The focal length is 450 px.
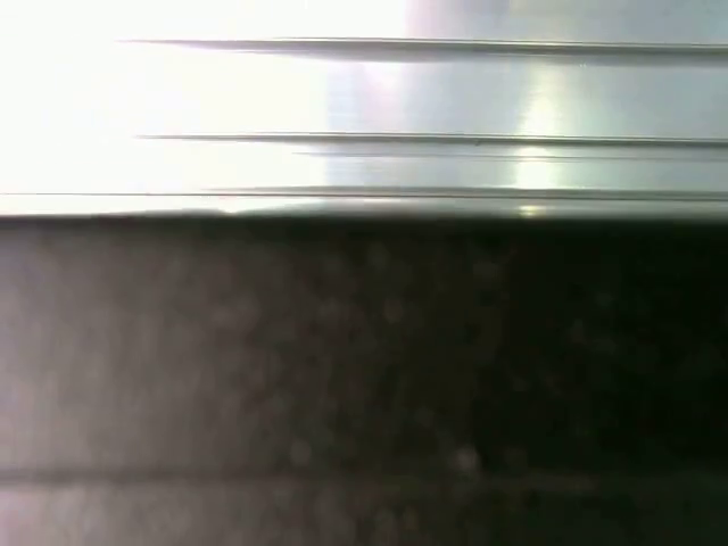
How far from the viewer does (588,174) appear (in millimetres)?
179

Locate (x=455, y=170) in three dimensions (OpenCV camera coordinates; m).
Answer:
(0.037, -0.045, 0.180)

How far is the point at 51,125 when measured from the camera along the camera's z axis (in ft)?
0.596

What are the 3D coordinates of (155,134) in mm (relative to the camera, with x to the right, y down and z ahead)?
(-84, -60, 181)

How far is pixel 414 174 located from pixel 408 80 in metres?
0.039

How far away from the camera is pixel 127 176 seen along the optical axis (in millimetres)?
182

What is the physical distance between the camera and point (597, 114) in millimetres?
181

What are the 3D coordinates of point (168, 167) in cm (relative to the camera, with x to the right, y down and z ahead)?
(-7.8, -4.6, 18.1)

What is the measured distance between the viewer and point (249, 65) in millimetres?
182

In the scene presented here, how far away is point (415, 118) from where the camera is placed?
182 mm

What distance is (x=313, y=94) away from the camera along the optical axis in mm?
183

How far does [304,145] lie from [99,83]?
87mm

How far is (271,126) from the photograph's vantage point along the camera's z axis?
0.183 metres

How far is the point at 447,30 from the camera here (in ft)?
0.592

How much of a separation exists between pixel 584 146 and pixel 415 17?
85 mm

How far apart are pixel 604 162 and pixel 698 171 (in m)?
0.037

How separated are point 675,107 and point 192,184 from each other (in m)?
0.197

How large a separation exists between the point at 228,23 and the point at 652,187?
182mm
